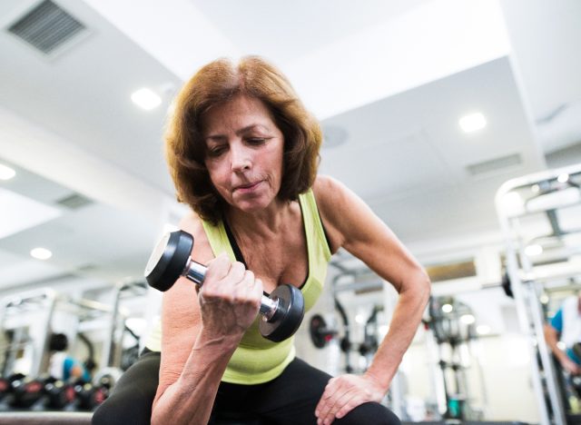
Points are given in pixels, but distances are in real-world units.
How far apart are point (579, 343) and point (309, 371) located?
6.25ft

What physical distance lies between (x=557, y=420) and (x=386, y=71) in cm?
240

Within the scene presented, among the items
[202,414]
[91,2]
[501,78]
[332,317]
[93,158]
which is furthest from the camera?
[332,317]

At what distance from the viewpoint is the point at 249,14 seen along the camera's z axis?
3.09 m

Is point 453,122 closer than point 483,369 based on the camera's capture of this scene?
Yes

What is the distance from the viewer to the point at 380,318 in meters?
8.02

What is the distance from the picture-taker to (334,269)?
595cm

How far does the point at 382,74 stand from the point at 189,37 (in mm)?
1387

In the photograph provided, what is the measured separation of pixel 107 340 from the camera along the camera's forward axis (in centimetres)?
470

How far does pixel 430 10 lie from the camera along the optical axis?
9.93 ft

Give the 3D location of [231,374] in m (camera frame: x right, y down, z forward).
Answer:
(-0.13, 0.34, 0.92)

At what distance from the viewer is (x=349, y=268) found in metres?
6.23

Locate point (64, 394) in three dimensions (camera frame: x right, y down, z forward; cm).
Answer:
(-200, 162, 387)

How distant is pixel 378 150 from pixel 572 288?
7.07 ft

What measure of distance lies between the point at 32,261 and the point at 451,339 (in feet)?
16.7

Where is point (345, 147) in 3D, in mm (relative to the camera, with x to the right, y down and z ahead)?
(470, -555, 3723)

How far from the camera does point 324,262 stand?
103 centimetres

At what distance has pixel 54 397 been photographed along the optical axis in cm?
380

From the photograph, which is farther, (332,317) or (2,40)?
(332,317)

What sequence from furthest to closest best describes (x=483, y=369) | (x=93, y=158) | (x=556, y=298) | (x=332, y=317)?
(x=483, y=369), (x=556, y=298), (x=332, y=317), (x=93, y=158)

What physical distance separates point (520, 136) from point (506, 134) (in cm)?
14

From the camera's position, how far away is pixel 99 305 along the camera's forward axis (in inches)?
211

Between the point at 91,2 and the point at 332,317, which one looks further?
the point at 332,317
